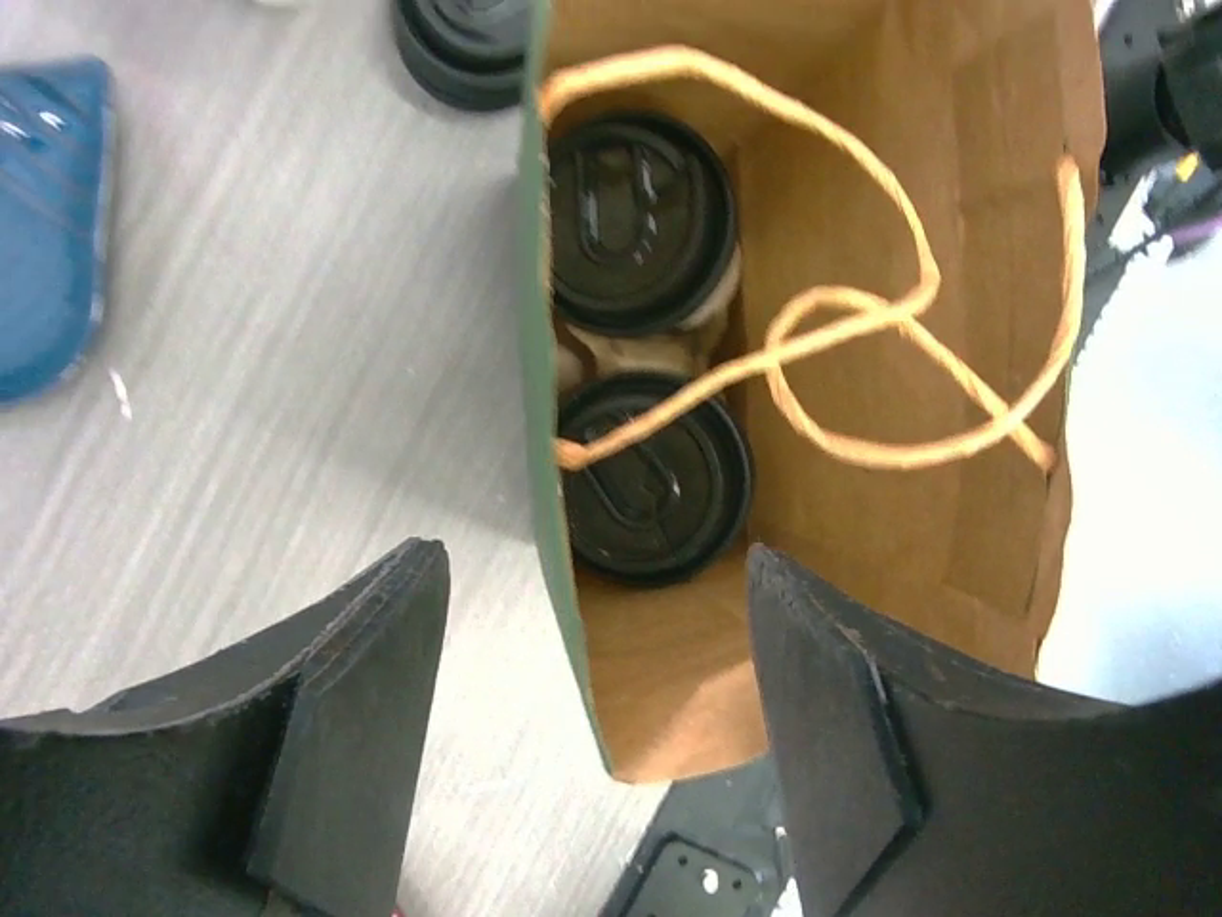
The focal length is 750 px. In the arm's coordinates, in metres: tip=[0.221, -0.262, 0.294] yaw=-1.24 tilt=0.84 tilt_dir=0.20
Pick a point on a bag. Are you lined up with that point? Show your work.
Bag: pixel (974, 96)
Where the gripper would land if it went straight down: (526, 471)
Offset right in the image ≈ 0.110 m
Offset up in the image ≈ 0.116 m
Image right, in the arm's axes = (cos(yaw), sin(yaw)) = (cos(-1.24), sin(-1.24)) = (0.325, -0.946)
Image up, in the arm's axes = (-sin(yaw), cos(yaw)) = (0.946, 0.325)
Move = offset right × image right + offset up × image up = 0.110 × (0.325, -0.946) + 0.116 × (0.946, 0.325) = (0.145, -0.066) m
New position = tip + move = (0.221, -0.262) + (0.145, -0.066) = (0.366, -0.328) m
Length of the move = √(0.145² + (-0.066)²) = 0.159 m
Lined up (within 0.02 m)? 0.159 ≥ 0.02, so no
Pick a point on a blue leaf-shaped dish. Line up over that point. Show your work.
Blue leaf-shaped dish: pixel (58, 125)
Where the gripper would land if it went straight down: (526, 471)
Offset right in the image ≈ -0.220 m
Offset up in the image ≈ 0.165 m
Image right, in the arm's axes = (cos(yaw), sin(yaw)) = (cos(-1.24), sin(-1.24)) = (0.325, -0.946)
Image up, in the arm's axes = (-sin(yaw), cos(yaw)) = (0.946, 0.325)
Move = offset right × image right + offset up × image up = -0.220 × (0.325, -0.946) + 0.165 × (0.946, 0.325) = (0.085, 0.262) m
New position = tip + move = (0.221, -0.262) + (0.085, 0.262) = (0.306, 0.000) m
Length of the move = √(0.085² + 0.262²) = 0.275 m
Lined up before moving (within 0.02 m)? 0.275 ≥ 0.02, so no
